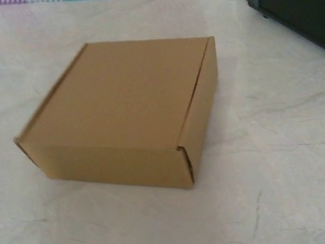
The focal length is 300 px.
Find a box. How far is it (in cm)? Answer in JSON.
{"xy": [125, 109], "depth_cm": 26.0}
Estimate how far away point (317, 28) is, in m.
0.334
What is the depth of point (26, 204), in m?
0.277
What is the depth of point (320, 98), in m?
0.309
